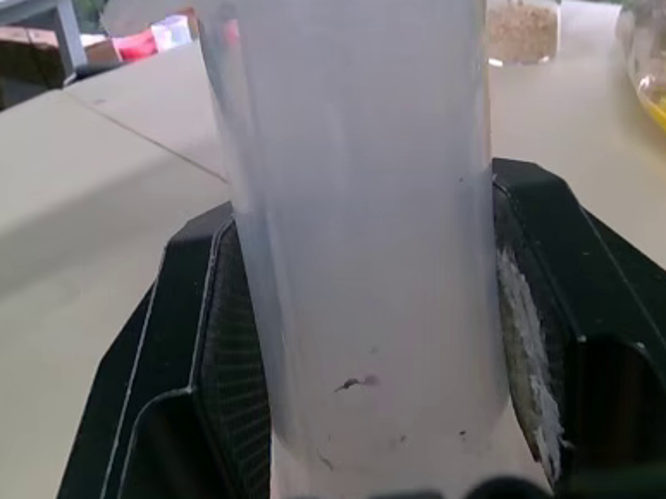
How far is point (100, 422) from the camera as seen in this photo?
63 mm

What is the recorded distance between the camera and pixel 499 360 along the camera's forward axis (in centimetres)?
8.5

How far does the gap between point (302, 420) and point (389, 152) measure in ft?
0.118

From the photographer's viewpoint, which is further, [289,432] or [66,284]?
[66,284]

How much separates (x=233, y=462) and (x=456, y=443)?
30mm

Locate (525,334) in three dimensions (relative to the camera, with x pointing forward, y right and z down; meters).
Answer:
(0.074, 0.020, 0.009)

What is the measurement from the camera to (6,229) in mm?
374

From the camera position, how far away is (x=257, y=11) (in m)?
0.069

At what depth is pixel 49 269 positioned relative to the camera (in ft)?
1.107

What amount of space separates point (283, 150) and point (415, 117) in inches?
0.58

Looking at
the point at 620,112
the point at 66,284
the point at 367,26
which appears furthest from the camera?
the point at 620,112

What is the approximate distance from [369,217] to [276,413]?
0.030 meters

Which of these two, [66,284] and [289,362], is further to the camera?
[66,284]

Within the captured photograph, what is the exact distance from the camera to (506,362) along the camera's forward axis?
85 millimetres

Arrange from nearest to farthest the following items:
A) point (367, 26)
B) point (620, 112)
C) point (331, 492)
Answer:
point (367, 26)
point (331, 492)
point (620, 112)

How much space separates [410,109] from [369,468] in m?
0.045

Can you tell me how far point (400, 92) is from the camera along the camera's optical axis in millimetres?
71

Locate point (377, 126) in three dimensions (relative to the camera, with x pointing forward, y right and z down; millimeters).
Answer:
(71, 5, -13)

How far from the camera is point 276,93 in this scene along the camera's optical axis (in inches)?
2.81

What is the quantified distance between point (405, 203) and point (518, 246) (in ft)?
0.042

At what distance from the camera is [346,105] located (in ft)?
0.232

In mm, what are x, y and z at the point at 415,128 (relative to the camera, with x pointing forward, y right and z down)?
(72, 9, -13)
